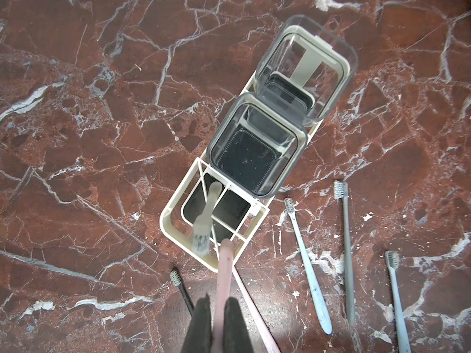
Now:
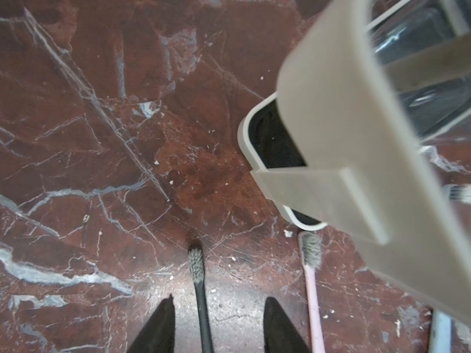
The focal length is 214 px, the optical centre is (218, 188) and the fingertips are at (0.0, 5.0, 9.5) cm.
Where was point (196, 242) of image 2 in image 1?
[174, 267]
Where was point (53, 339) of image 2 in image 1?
[124, 334]
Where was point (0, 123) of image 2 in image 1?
[78, 244]
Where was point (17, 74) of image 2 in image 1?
[80, 222]
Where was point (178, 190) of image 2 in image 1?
[159, 246]
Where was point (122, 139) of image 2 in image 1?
[129, 233]
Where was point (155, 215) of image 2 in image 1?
[152, 261]
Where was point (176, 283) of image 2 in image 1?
[171, 290]
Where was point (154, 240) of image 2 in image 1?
[155, 273]
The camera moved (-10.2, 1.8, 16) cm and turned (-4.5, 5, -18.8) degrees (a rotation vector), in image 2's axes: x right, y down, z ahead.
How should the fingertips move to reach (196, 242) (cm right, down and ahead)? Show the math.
Same point in image 1: (174, 267)
Lens distortion: small
Without the rotation = (174, 267) rotated by (4.5, -5, 18.8) degrees = (135, 229)
Disparity in x = 135 − 196 = -61 px
Pixels from centre = 135 − 218 = -83 px
Depth = (focal length × move right − pixels from centre × move ahead) / disparity = (214 × (-10.2) − (-83) × 16) / (-61) = (-2182.8 − (-1328)) / (-61) = -854.8 / (-61) = 14.0 cm
Right of the camera ≈ -1.4 cm
Down from the camera ≈ 3.3 cm
Offset = (right, down, depth) − fingertips = (-1.4, 3.3, 14.0) − (0.0, 5.0, 9.5) = (-1.4, -1.7, 4.5) cm
Is that point where the fingertips would close? no
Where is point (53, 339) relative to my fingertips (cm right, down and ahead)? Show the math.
Same point in image 1: (124, 334)
Lens distortion: small, but non-square pixels can throw off triangulation
Estimated depth ≈ 14.7 cm
Right of the camera ≈ -11.4 cm
Down from the camera ≈ 9.7 cm
Offset = (right, down, depth) − fingertips = (-11.4, 9.7, 14.7) − (0.0, 5.0, 9.5) = (-11.4, 4.7, 5.2) cm
Is that point where the fingertips would close? no
